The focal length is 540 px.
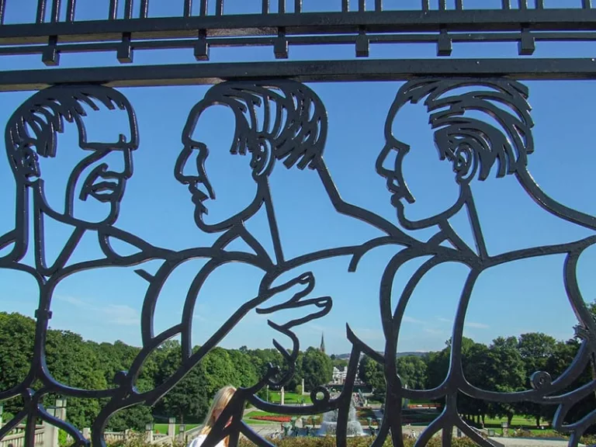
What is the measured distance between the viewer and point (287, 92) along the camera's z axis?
2.66 m

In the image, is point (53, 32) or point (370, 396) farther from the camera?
point (370, 396)

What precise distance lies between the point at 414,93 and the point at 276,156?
739 millimetres

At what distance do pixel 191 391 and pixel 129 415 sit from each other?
3.94 meters

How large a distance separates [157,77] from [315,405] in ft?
5.79

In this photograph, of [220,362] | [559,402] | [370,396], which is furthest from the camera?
[220,362]

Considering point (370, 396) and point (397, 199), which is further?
point (370, 396)

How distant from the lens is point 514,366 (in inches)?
991

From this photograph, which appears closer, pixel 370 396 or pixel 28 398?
pixel 28 398

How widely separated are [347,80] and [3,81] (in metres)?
1.78

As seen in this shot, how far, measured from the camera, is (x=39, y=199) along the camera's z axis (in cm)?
265

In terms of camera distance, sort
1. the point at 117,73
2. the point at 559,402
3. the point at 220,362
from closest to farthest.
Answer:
the point at 559,402, the point at 117,73, the point at 220,362

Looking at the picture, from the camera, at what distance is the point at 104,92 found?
276cm

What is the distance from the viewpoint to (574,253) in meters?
2.36

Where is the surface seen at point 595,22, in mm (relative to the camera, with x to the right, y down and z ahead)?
(1437, -972, 2596)

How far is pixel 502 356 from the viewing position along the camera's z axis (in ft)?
82.2

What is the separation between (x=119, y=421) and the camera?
31312mm

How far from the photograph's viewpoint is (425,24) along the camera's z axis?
8.61ft

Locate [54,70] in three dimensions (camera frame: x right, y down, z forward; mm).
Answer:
(-1261, -795, 2787)

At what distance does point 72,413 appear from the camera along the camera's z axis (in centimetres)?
2847

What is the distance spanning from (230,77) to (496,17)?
1.32 metres

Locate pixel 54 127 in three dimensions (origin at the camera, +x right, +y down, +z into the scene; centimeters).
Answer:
(-125, -49, 277)

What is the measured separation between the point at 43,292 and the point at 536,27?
268 centimetres
